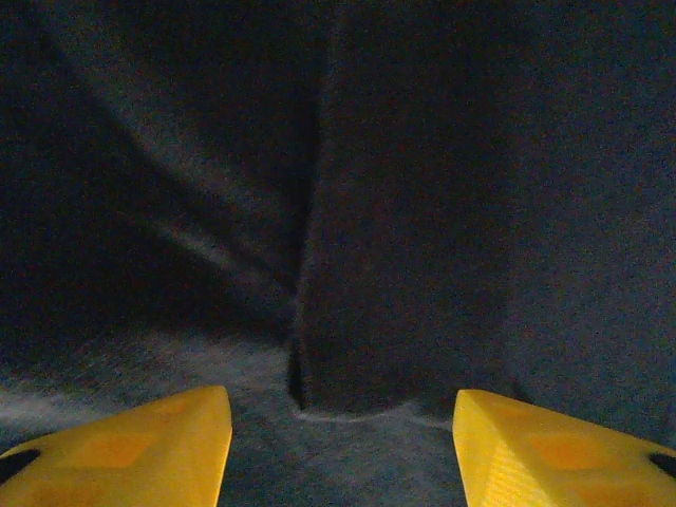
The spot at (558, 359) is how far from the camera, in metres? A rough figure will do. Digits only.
0.18
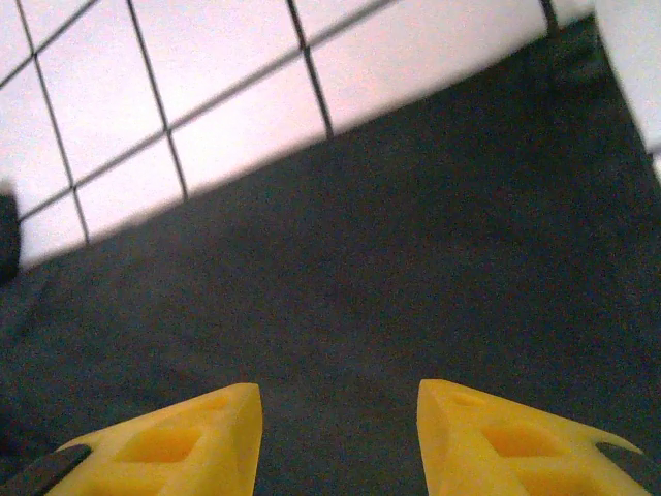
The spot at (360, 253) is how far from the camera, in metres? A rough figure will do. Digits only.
0.19
